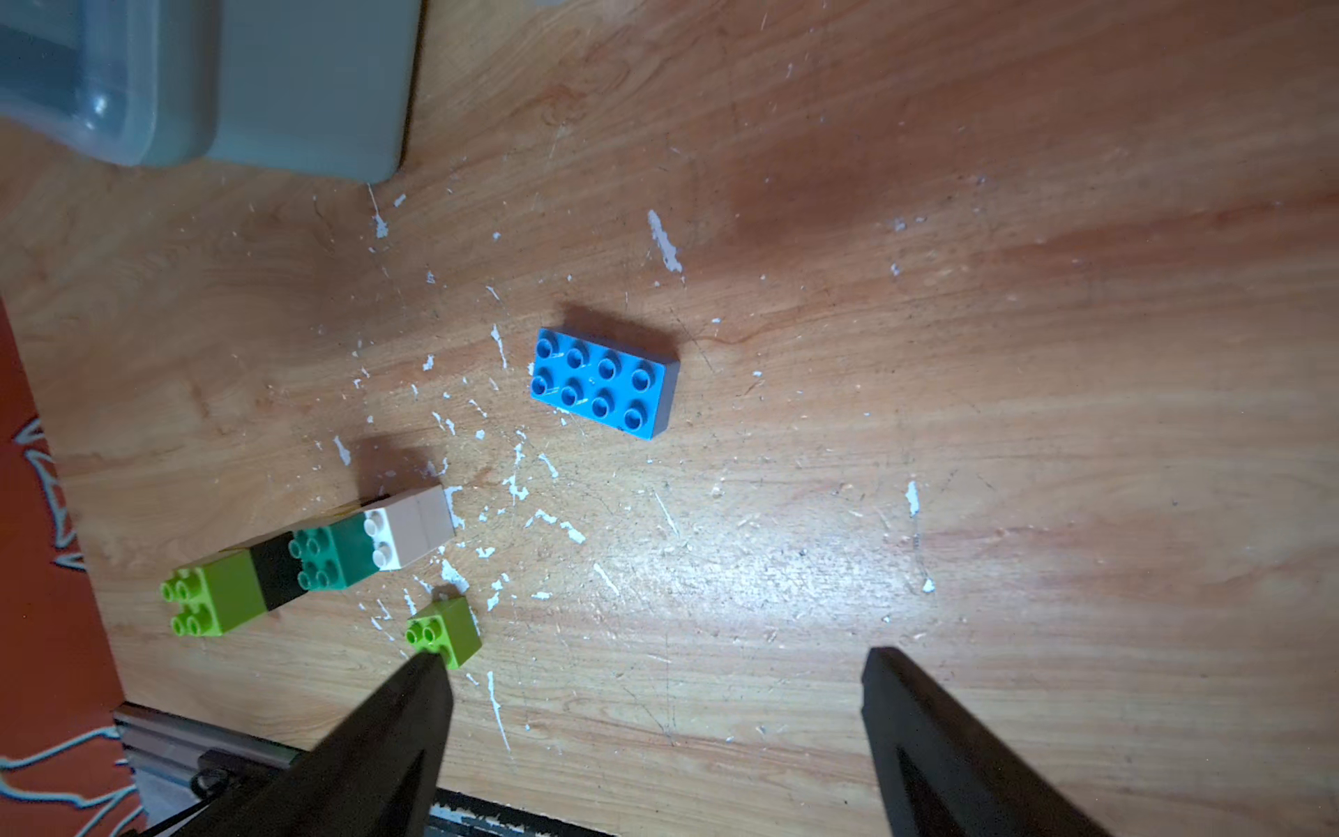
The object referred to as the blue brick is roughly 6.5 cm long.
